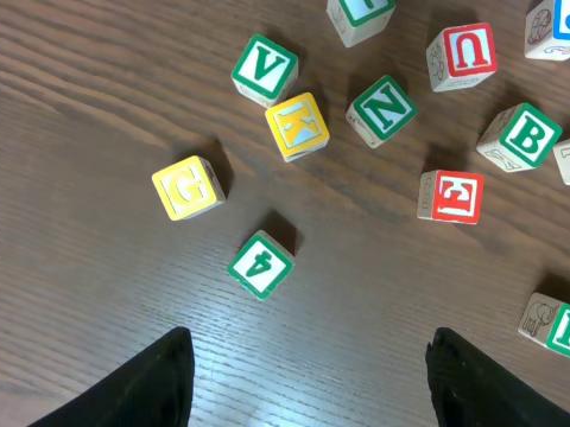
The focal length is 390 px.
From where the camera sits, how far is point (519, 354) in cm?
25.5

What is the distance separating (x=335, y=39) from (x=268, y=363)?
22.2 centimetres

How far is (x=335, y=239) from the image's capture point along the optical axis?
0.845 feet

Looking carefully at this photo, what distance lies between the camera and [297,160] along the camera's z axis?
0.257 metres

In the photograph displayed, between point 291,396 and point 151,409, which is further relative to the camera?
point 291,396

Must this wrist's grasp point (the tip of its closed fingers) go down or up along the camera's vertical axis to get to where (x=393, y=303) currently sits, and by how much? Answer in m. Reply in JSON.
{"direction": "down", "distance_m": 0.027}

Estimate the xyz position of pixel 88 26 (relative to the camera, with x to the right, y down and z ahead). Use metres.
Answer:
(-0.129, -0.123, 0.260)

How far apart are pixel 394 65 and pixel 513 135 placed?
8.8cm

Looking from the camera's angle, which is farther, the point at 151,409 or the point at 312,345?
the point at 312,345

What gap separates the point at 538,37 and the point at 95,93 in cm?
29.0

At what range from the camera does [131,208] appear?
0.261 metres

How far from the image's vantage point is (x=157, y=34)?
0.258 meters

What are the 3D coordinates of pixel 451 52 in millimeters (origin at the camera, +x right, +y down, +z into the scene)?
(99, -96, 223)

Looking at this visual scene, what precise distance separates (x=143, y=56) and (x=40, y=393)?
0.771ft

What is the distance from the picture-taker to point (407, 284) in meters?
0.257

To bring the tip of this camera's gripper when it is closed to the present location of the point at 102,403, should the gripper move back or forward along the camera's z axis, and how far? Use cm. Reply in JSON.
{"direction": "back", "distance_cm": 3.1}

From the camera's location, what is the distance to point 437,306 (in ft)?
0.841

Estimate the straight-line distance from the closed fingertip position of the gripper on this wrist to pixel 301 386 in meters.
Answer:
0.185

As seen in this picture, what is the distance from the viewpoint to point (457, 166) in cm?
25.3

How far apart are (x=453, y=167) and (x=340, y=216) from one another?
8.3cm

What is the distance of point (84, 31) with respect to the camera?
260mm

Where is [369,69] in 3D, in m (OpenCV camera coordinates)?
(0.057, -0.096, 0.254)

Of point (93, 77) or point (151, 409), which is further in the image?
point (93, 77)

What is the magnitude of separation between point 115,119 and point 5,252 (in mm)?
115

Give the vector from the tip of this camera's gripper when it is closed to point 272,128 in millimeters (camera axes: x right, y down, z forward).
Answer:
(-12, -84, 132)
